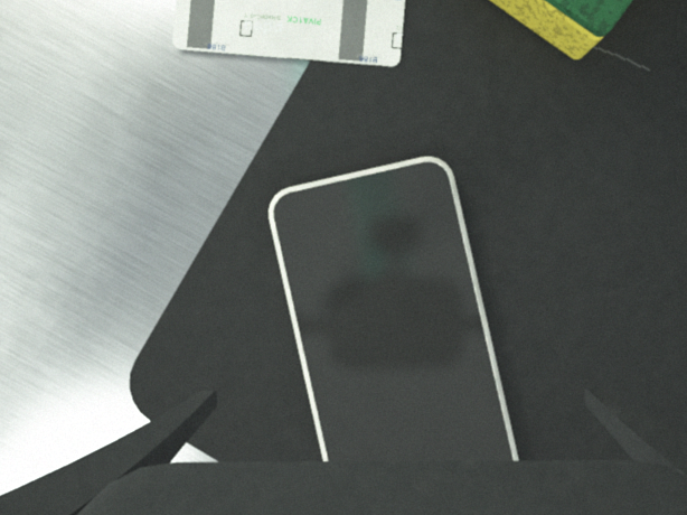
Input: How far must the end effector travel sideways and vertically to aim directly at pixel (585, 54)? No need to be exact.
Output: Needs 7cm right and 11cm up to point at pixel (585, 54).
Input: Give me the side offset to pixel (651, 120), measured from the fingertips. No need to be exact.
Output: I'd say 9cm right.
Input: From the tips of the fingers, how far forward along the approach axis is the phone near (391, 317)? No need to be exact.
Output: Something like 4cm.
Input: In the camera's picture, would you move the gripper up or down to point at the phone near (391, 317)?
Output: I'd say up.
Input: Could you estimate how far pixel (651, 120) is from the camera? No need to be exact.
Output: About 20cm.
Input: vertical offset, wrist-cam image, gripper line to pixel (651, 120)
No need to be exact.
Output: Roughly 9cm up.
